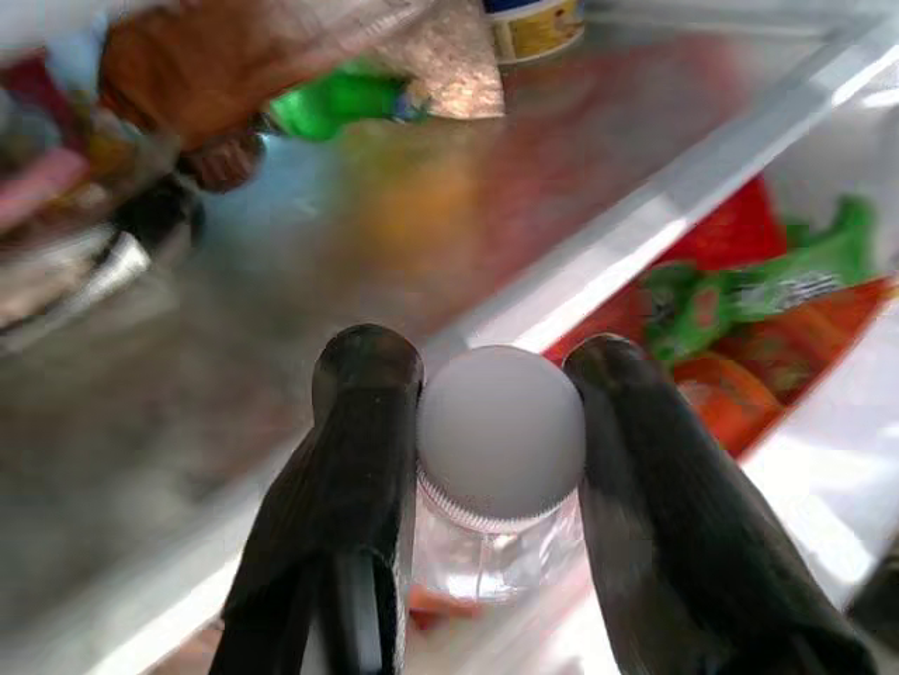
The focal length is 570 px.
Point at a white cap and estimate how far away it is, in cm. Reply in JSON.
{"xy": [500, 414], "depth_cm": 8.9}
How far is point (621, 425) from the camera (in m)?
0.077
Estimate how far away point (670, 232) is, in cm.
25.2
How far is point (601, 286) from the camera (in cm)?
23.7
